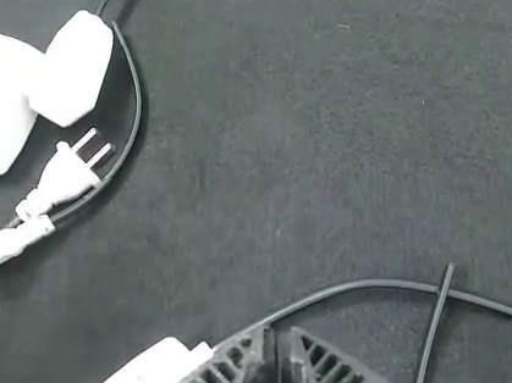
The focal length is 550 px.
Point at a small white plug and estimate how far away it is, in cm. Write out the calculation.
Position in the image: (69, 177)
Endpoints: (46, 166), (84, 191)
Size in pixels = √((84 − 46)² + (191 − 166)²) = 45 px
Actual size ≈ 2.1 cm
Distance from the camera = focal length × actual size ÷ size in pixels = 550 × 2.1 ÷ 45 = 25.7 cm
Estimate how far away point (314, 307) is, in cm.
22.8
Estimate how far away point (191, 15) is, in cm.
28.9
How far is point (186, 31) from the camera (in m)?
0.28
